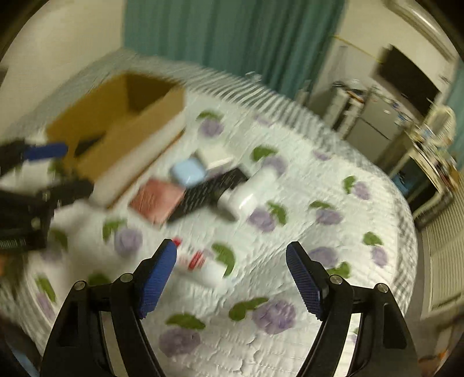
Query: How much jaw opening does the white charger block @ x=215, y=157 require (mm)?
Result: 56 mm.
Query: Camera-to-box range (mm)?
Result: 344 mm.
